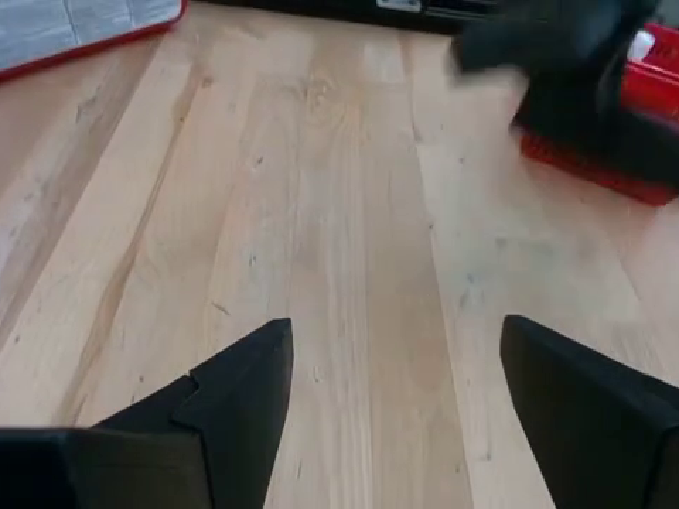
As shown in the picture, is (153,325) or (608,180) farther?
(608,180)

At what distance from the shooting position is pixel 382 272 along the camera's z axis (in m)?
0.29

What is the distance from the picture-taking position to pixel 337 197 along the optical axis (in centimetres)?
33.2

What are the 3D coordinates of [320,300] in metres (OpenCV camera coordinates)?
(-0.011, 0.028, 0.274)

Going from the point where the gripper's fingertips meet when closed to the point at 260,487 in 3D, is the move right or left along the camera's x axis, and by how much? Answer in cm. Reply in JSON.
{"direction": "left", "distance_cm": 2.8}

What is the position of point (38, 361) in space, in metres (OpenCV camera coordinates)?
(-0.151, 0.054, 0.232)

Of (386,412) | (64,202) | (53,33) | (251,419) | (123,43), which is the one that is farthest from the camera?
(123,43)

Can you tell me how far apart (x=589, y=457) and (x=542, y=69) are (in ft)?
0.51

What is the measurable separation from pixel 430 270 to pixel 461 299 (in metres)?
0.03

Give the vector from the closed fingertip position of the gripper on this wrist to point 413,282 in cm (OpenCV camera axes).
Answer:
(3.4, -0.2, 18.2)

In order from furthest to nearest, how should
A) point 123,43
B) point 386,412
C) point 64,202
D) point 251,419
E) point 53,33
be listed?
point 123,43 → point 53,33 → point 64,202 → point 386,412 → point 251,419

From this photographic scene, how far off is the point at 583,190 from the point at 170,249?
322 millimetres

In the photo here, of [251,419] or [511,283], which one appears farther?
[511,283]

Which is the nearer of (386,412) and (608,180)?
(386,412)

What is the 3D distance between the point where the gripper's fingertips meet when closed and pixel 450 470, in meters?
0.15

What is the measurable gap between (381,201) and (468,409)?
0.518 feet

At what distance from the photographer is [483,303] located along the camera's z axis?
0.940ft

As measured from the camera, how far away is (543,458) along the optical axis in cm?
8.4

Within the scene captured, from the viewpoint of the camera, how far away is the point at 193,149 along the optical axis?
34.7 centimetres

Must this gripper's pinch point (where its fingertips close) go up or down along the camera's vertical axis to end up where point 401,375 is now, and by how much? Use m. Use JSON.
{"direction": "down", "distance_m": 0.046}

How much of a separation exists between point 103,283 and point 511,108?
1.263ft

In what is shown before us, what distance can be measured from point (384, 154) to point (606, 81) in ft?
0.57

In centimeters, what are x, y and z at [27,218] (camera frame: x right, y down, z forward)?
(-19.3, -2.2, 28.7)

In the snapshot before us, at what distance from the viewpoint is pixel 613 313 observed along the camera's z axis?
29.3 centimetres

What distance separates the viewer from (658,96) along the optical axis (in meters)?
0.40

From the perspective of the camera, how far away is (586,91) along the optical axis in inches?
8.94

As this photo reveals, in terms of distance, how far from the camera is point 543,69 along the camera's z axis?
6.98 inches
